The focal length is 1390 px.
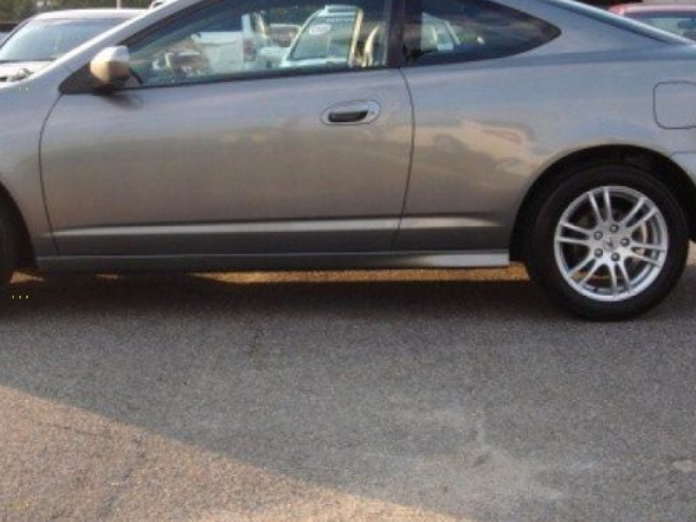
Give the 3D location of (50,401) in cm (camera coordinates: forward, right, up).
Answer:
(501, -108, -51)

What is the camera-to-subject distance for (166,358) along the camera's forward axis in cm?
562

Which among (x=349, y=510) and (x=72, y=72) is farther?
(x=72, y=72)

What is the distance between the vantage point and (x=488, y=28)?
20.5 feet

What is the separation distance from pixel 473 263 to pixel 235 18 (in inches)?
59.9

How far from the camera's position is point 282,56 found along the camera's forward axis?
613 centimetres

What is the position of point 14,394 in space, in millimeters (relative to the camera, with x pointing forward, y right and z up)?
(5088, -1231, -495)

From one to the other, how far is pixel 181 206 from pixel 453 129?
1231 millimetres

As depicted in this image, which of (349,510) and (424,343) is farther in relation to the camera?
(424,343)

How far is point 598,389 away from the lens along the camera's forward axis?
5205 mm

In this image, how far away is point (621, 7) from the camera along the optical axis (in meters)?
13.9

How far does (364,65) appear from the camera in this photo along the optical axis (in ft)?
20.1

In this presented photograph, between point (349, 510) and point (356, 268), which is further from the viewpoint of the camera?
point (356, 268)

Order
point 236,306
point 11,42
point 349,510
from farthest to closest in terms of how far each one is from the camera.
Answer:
point 11,42 → point 236,306 → point 349,510

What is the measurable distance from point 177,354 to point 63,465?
139 centimetres

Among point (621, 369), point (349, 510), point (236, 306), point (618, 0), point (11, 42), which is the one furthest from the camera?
point (618, 0)

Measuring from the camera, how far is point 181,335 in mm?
6012

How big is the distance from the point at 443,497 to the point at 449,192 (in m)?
2.22

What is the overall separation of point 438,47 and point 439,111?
351mm

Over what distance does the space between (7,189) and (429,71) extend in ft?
6.31

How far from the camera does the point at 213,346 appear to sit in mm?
5824

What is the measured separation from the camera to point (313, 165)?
19.7ft

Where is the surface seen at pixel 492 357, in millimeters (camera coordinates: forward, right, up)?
(5650, 583, -390)
